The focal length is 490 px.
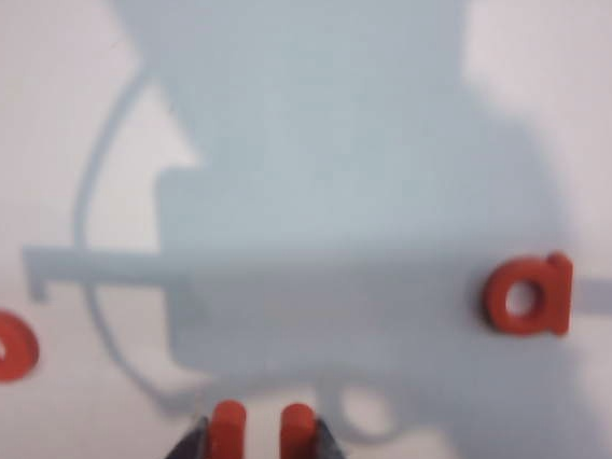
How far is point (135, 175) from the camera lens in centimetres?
13.4

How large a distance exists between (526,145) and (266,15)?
2.79 inches

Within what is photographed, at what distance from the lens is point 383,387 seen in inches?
5.86

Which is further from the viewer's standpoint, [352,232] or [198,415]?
[198,415]

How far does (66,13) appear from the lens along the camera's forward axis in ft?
0.401

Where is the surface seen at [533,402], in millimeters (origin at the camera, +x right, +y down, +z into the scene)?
(68, 51, 146)

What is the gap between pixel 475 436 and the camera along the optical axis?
5.96 inches

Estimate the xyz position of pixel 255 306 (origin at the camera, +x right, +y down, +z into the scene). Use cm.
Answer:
(-1.5, 2.3, 14.4)

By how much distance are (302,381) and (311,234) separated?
49 millimetres

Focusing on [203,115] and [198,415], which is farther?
[198,415]

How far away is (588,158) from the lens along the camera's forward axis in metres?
0.122

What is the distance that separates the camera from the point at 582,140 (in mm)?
121

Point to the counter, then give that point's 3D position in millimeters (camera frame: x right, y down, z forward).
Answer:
(18, 143), at (-78, -23, 134)

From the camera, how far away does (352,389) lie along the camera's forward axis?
0.150m

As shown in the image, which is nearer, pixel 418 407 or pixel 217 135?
pixel 217 135

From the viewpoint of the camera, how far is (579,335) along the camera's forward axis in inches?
5.41

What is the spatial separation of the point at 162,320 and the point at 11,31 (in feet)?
0.285

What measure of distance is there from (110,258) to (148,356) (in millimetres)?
34
